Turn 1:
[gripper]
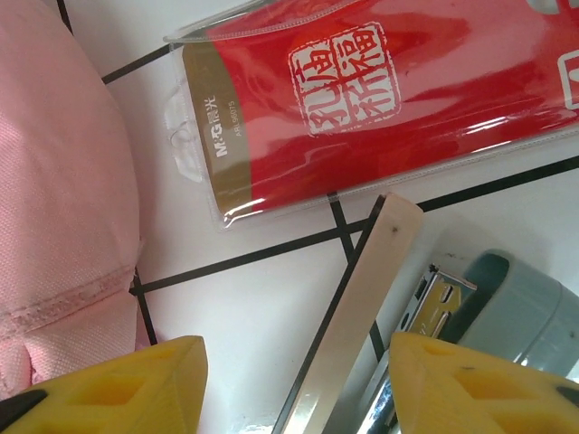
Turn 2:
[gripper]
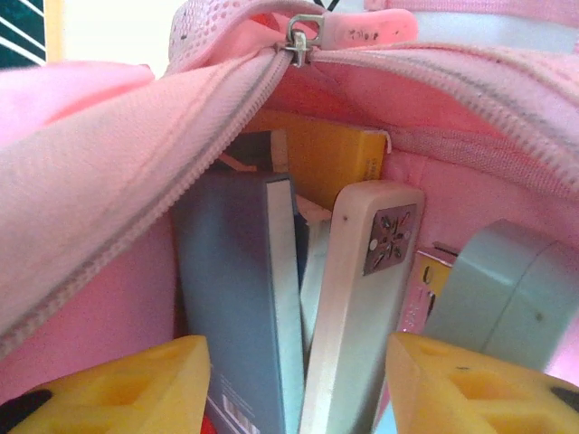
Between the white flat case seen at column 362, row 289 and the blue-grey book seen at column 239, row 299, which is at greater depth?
The blue-grey book
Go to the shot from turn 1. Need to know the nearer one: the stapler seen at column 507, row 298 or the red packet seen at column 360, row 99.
The stapler
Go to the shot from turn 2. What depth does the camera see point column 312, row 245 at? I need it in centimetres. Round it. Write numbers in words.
Thirteen centimetres
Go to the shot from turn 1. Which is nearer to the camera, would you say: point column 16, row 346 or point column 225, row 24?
Point column 16, row 346
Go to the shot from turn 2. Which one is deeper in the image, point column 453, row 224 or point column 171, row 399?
Point column 453, row 224
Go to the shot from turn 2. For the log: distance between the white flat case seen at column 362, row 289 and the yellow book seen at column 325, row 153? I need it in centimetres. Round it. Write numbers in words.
Five centimetres
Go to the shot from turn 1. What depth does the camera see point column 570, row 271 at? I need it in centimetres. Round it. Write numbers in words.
Twelve centimetres
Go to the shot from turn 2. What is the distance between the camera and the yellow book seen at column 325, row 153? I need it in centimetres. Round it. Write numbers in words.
Fourteen centimetres
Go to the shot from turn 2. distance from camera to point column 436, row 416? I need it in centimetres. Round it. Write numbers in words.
Six centimetres
